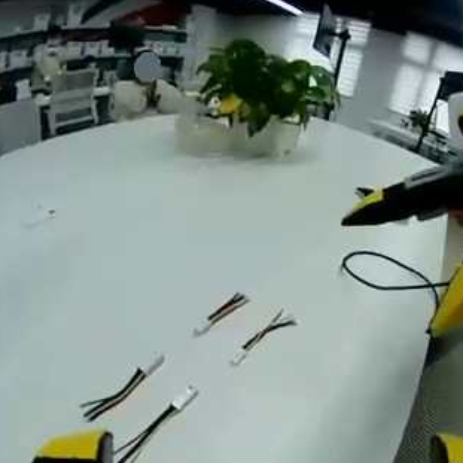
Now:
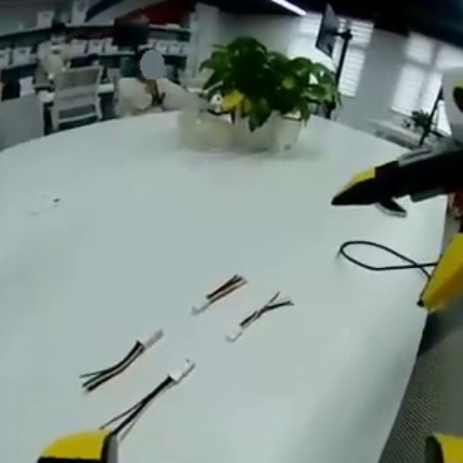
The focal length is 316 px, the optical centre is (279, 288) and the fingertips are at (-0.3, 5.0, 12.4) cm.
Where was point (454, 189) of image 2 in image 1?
[458, 209]
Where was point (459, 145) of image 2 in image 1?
out of view
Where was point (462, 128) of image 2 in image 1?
out of view
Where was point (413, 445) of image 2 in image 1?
[420, 460]
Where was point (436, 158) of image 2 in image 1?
[441, 180]
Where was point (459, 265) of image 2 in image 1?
out of view
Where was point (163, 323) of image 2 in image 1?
[164, 348]
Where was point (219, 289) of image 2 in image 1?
[221, 309]
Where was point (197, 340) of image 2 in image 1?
[199, 364]
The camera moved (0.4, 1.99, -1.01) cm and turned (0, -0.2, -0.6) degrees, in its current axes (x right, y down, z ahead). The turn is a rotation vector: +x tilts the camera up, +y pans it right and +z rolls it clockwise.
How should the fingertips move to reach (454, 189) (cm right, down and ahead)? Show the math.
Match in image 1: (458, 209)
Lens distortion: too large to triangulate
Estimated depth ≈ 21.5 cm
Right of the camera ≈ 14.0 cm
Down from the camera ≈ -7.9 cm
From the fingertips = (right, down, depth) - fingertips = (14.0, -7.9, 21.5) - (-0.3, 5.0, 12.4) = (14.3, -12.9, 9.1) cm
Between the fingers? no
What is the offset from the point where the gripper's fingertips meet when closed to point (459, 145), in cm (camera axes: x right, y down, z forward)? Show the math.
Match in image 1: out of view, so can't triangulate
Estimated depth ≈ 20.4 cm
Right of the camera ≈ 14.4 cm
Down from the camera ≈ -11.6 cm
From the fingertips = (right, down, depth) - fingertips = (14.4, -11.6, 20.4) - (-0.3, 5.0, 12.4) = (14.7, -16.6, 8.0) cm
Between the fingers? no
